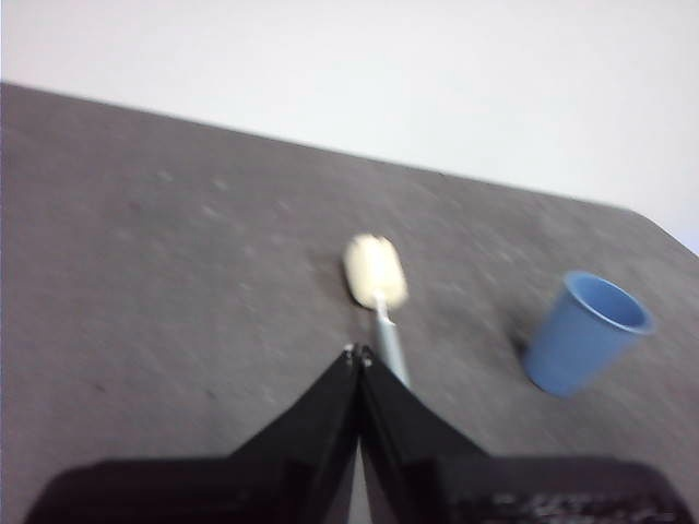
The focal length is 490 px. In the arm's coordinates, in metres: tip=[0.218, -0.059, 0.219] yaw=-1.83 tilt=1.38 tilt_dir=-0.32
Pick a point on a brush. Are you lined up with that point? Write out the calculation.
Brush: at (379, 287)
Where the gripper would land if lowered straight down: below the picture
Gap right in the picture ≈ 0.077 m
Gap up in the picture ≈ 0.299 m
Picture right, in the arm's axes = (cos(yaw), sin(yaw)) = (cos(-1.83), sin(-1.83)) = (-0.256, -0.967)
Picture up, in the arm's axes = (-sin(yaw), cos(yaw)) = (0.967, -0.256)
Move = gap right × picture right + gap up × picture up = 0.077 × (-0.256, -0.967) + 0.299 × (0.967, -0.256) = (0.269, -0.151) m
Goal = tip + move = (0.218, -0.059) + (0.269, -0.151) = (0.487, -0.210) m
Distance to move = √(0.269² + (-0.151)²) = 0.308 m
Lined up (within 0.02 m)? 0.308 ≥ 0.02, so no
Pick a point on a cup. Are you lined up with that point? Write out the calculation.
Cup: at (585, 332)
Where the gripper would land if lowered straight down: below the picture
Gap right in the picture ≈ 0.253 m
Gap up in the picture ≈ 0.245 m
Picture right, in the arm's axes = (cos(yaw), sin(yaw)) = (cos(-1.83), sin(-1.83)) = (-0.256, -0.967)
Picture up, in the arm's axes = (-sin(yaw), cos(yaw)) = (0.967, -0.256)
Move = gap right × picture right + gap up × picture up = 0.253 × (-0.256, -0.967) + 0.245 × (0.967, -0.256) = (0.172, -0.307) m
Goal = tip + move = (0.218, -0.059) + (0.172, -0.307) = (0.390, -0.366) m
Distance to move = √(0.172² + (-0.307)²) = 0.352 m
Lined up (within 0.02 m)? 0.352 ≥ 0.02, so no
